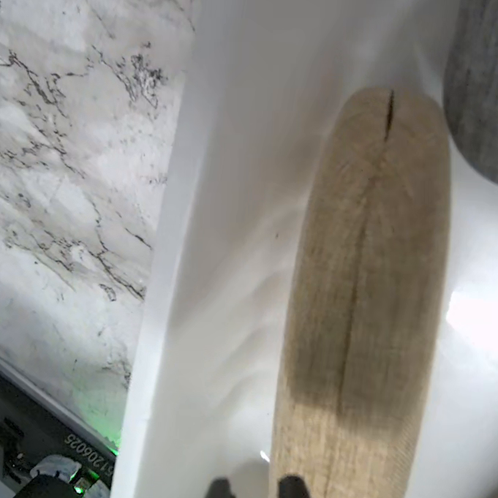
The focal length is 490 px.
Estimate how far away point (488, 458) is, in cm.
15.6
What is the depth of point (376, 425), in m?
0.11
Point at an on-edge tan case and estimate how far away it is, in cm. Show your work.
Location: (360, 294)
Edges: (285, 333), (433, 358)
Apparent size = sqrt((433 - 285)^2 + (358 - 333)^2) = 150 px
Real size ≈ 3.2 cm
Depth = focal length * real size / apparent size = 490 * 3.2 / 150 = 10.5 cm
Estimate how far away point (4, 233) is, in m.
0.24
